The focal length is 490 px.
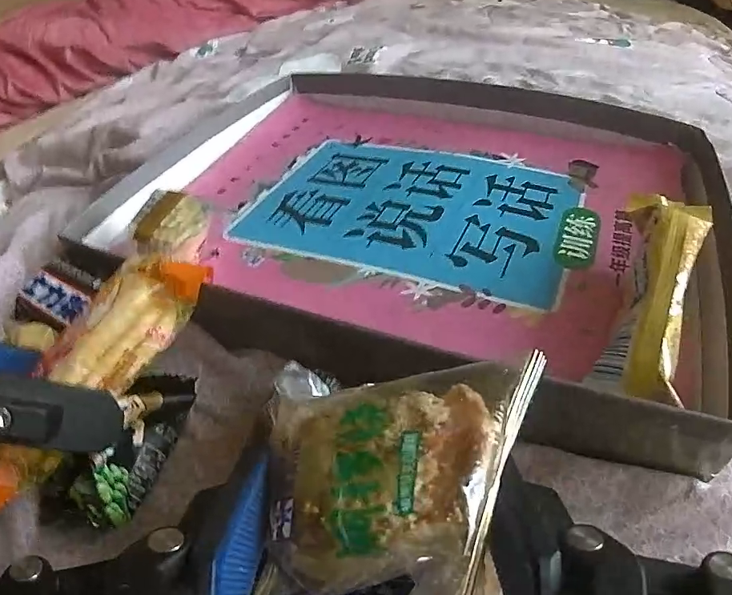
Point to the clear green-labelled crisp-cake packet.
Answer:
(392, 478)

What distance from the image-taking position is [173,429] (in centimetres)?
16.1

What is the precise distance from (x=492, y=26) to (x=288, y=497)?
671 mm

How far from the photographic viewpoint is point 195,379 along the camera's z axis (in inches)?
6.47

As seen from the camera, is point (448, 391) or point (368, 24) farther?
point (368, 24)

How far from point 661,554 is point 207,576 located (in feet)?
0.393

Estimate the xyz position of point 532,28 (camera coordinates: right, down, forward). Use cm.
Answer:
(23.1, -38.3, 59.3)

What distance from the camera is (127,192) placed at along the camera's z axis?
0.825ft

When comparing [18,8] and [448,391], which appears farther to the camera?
[18,8]

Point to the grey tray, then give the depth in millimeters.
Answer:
[731, 270], 156 millimeters

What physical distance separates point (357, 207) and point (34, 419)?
185 mm

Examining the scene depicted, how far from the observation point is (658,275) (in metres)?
0.145

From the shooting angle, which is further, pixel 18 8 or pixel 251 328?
pixel 18 8

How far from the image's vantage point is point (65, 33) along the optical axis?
1.829ft

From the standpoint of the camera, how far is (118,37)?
0.600 metres

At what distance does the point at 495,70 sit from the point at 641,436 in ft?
1.372

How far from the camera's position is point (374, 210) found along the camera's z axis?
246 millimetres

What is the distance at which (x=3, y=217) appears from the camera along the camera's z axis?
0.994ft

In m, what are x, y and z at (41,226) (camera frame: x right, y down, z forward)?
(-0.194, -0.044, 0.246)
